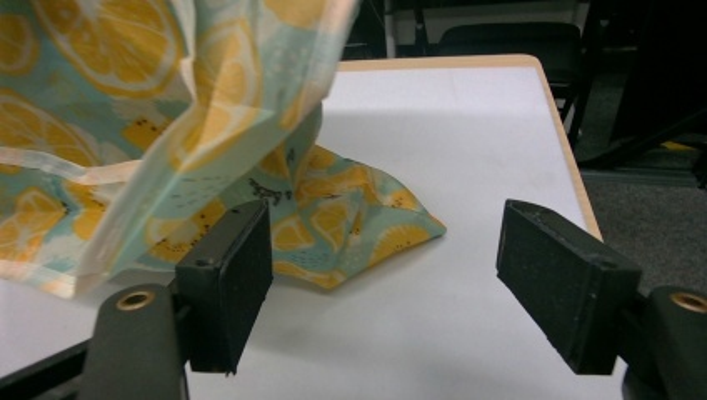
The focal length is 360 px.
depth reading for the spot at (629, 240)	98.7 cm.
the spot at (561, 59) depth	92.1 cm.
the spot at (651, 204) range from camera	106.6 cm.
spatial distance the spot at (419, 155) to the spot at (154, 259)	20.5 cm.
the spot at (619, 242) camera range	98.7 cm.
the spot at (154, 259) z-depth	18.3 cm.
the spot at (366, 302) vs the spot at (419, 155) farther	The spot at (419, 155).
